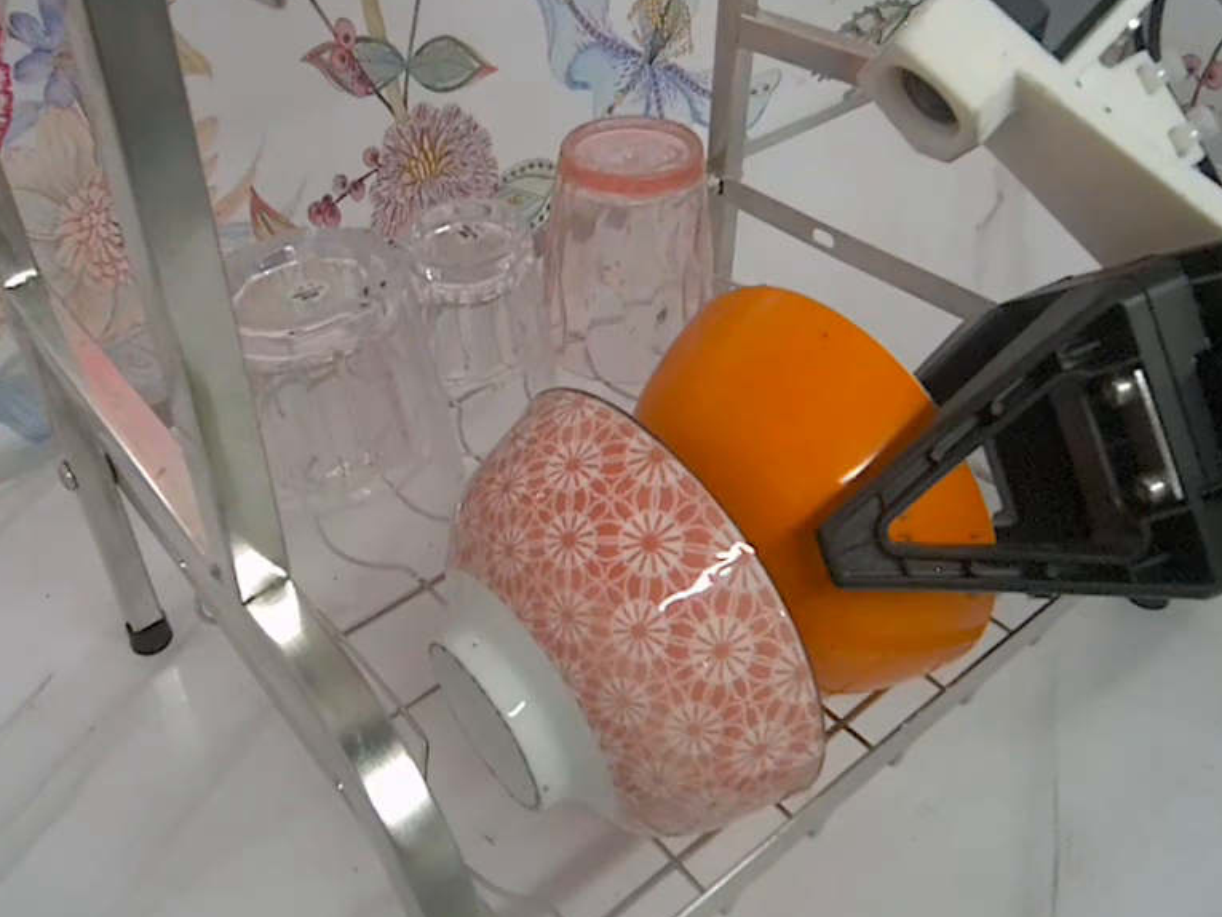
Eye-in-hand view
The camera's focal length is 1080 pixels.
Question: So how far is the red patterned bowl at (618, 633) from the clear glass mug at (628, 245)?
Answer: 0.218 meters

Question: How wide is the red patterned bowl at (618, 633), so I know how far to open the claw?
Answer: 0.078 meters

